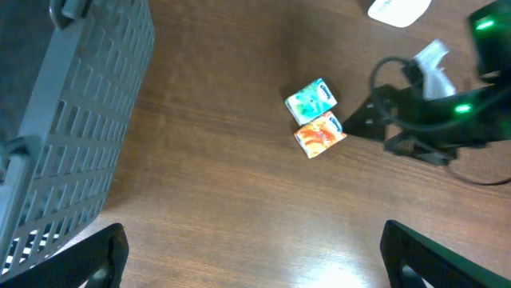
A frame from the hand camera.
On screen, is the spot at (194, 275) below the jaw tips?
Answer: yes
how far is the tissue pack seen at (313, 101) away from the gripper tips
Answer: 38.6cm
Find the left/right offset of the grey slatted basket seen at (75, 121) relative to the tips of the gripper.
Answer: 16.8cm left
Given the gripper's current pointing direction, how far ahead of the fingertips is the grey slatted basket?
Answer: 15.3cm
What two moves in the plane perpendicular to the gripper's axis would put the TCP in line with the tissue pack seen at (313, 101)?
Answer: 9.8cm right, 5.9cm down
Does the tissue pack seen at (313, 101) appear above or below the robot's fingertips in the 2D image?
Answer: above
